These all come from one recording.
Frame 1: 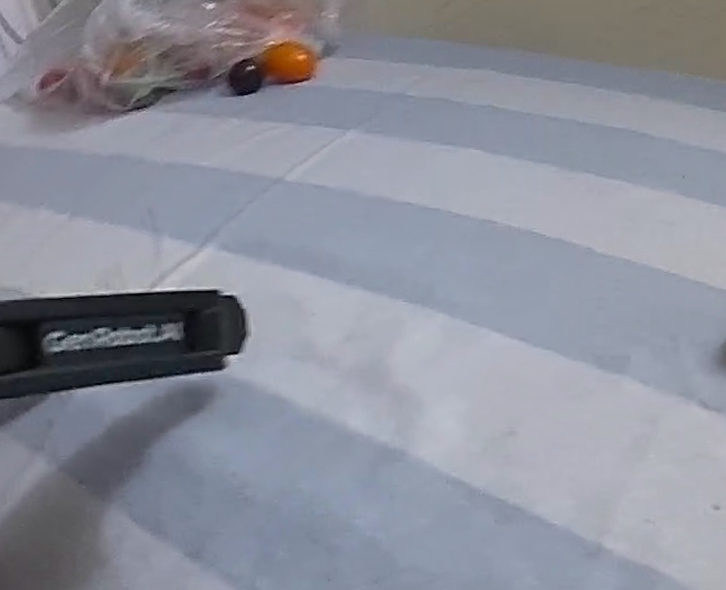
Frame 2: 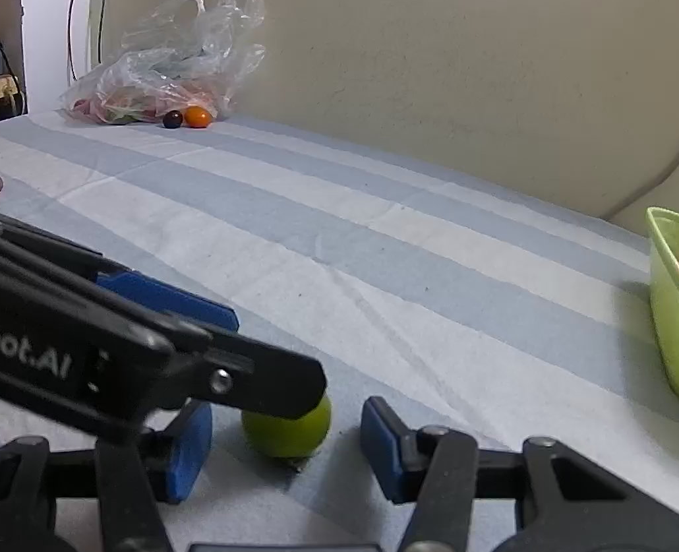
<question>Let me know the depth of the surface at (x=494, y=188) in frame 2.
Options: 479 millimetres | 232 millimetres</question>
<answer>479 millimetres</answer>
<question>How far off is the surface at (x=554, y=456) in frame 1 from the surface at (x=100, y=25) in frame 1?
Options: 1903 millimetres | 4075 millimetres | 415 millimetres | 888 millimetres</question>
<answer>415 millimetres</answer>
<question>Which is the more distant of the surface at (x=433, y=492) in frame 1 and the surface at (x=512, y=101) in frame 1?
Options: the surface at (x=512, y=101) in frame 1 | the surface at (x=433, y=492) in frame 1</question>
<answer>the surface at (x=512, y=101) in frame 1</answer>
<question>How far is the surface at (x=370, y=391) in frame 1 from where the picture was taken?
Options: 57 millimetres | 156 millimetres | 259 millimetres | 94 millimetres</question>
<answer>259 millimetres</answer>
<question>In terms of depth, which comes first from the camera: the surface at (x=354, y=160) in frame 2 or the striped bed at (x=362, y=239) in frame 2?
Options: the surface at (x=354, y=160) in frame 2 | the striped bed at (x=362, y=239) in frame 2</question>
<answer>the striped bed at (x=362, y=239) in frame 2</answer>
